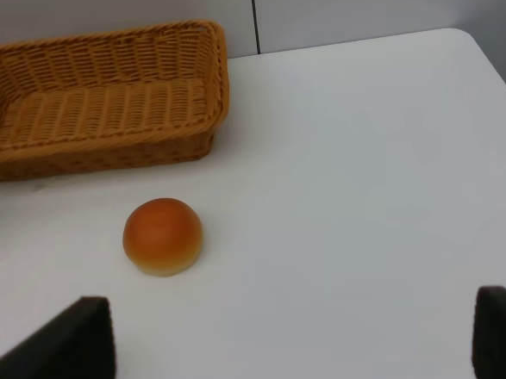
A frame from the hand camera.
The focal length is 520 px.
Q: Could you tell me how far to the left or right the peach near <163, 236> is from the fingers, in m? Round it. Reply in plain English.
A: I need to move sideways to line up with the peach near <163, 236>, and the move is 0.09 meters left.
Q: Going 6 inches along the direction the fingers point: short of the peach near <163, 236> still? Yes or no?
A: yes
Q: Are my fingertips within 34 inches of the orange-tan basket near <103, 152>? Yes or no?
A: yes
